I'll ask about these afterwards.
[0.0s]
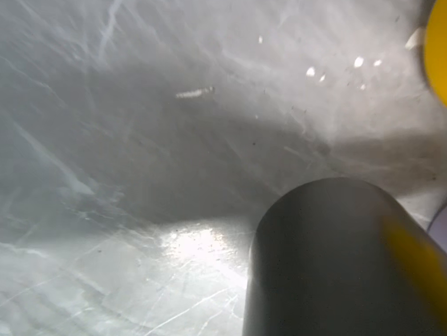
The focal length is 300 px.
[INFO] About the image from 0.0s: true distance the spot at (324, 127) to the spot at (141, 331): 15.5 cm.
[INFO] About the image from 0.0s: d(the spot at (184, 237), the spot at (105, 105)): 7.5 cm.
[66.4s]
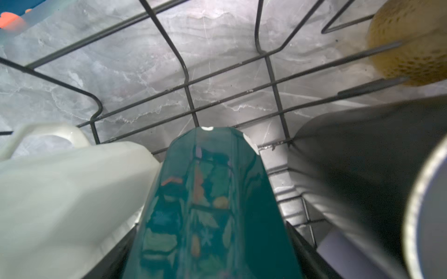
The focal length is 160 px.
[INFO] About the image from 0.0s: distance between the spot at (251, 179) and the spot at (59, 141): 9.8 cm.
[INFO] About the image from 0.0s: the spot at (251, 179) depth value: 16.8 cm.
